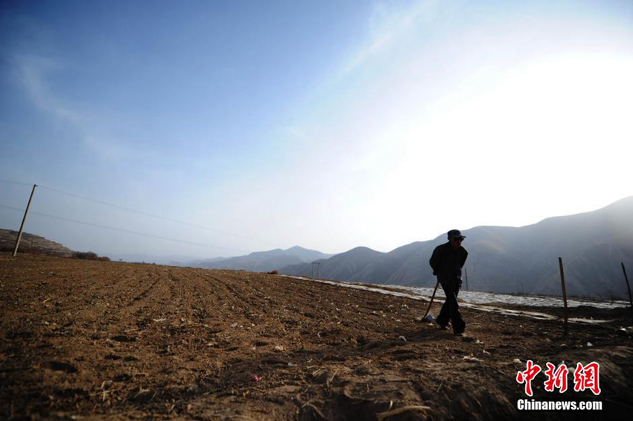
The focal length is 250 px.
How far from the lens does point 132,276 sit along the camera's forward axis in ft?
50.4

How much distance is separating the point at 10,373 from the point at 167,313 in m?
4.35

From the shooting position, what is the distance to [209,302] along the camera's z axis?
9.14m

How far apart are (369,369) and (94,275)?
16.0 metres

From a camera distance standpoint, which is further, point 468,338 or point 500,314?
point 500,314

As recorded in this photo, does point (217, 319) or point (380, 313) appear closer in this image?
point (217, 319)

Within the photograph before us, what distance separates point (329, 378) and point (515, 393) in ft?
7.30

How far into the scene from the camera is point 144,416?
2.36 meters

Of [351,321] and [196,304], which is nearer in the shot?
[351,321]

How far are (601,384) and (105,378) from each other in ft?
20.1

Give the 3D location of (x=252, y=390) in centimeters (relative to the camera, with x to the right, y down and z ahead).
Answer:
(-76, 216, 301)

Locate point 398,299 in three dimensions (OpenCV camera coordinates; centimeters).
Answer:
(415, 451, 1266)

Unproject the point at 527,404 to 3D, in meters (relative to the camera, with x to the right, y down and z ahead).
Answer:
(2.43, 2.23, 2.88)

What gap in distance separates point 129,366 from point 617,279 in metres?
97.8

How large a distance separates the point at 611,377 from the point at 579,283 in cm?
8984

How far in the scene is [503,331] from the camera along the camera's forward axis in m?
6.50

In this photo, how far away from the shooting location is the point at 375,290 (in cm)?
1791

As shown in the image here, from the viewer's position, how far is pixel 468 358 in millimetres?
3980

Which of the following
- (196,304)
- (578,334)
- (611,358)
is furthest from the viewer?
(196,304)

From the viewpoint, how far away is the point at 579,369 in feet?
11.0

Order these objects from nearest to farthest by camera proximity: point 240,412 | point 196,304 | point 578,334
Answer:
1. point 240,412
2. point 578,334
3. point 196,304

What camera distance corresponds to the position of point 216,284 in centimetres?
1476

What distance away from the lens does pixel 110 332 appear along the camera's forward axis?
4730 mm
